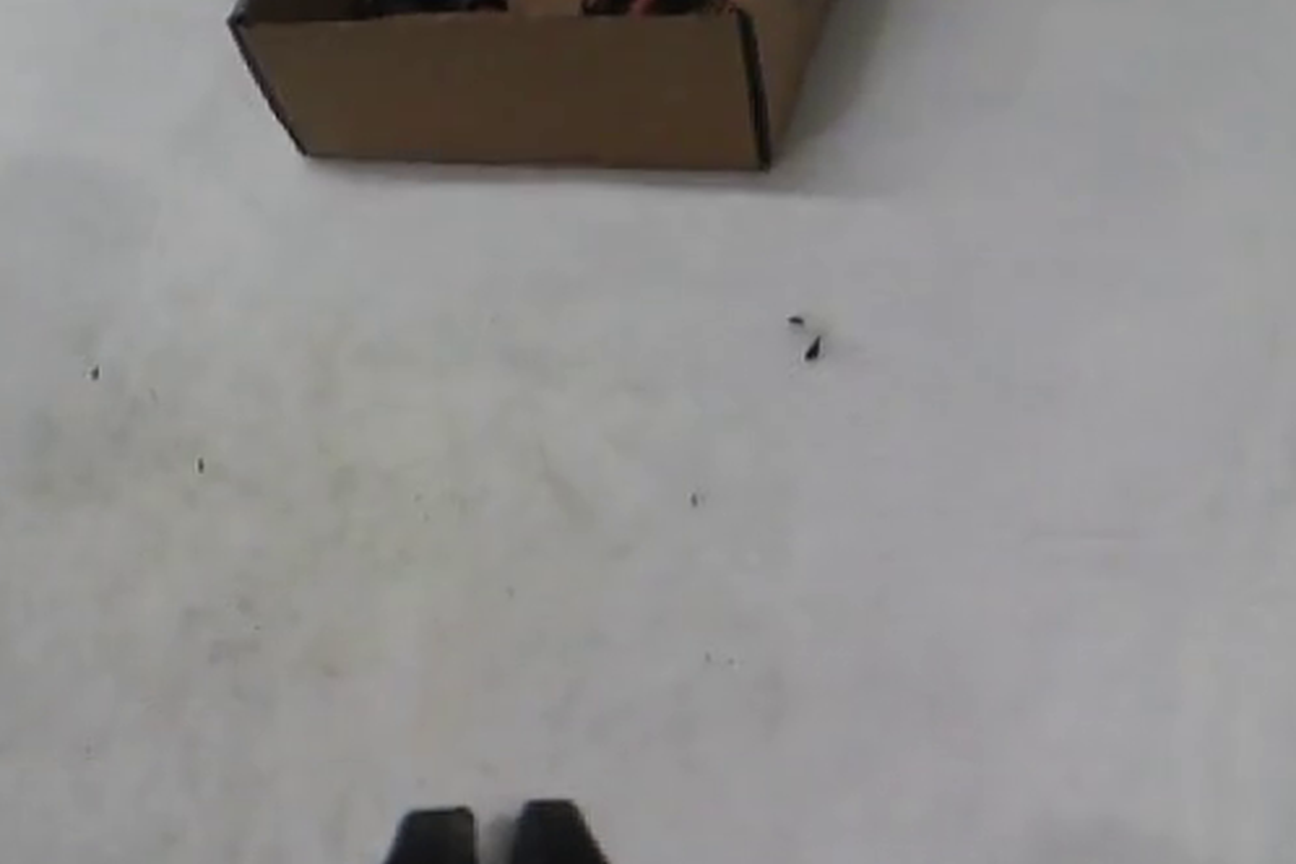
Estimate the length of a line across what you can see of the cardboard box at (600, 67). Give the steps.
Real size ≈ 15.1 cm
Edge pixels: (251, 67), (805, 67)
Size in the image = 805 − 251 = 554 px
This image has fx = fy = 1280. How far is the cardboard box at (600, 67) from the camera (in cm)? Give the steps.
Depth = focal length × real size / size in the image = 1280 × 15.1 / 554 = 34.9 cm
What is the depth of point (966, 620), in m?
0.259
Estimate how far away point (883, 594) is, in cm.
26.8
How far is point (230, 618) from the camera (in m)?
0.316
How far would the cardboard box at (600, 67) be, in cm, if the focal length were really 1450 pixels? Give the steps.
Depth = focal length × real size / size in the image = 1450 × 15.1 / 554 = 39.5 cm
